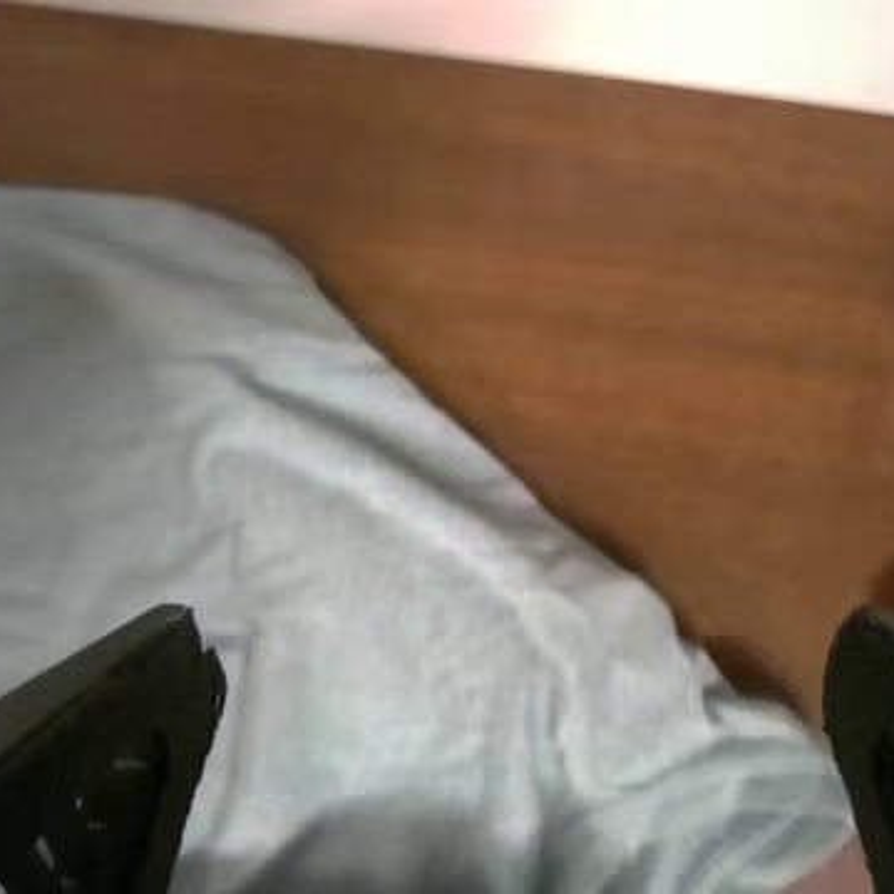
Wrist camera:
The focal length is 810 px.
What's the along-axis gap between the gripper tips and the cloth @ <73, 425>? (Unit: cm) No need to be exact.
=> 22 centimeters along the approach axis.
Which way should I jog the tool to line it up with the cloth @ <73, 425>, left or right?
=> Looks like left.
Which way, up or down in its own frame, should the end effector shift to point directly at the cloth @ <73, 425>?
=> It's down in the gripper's frame.
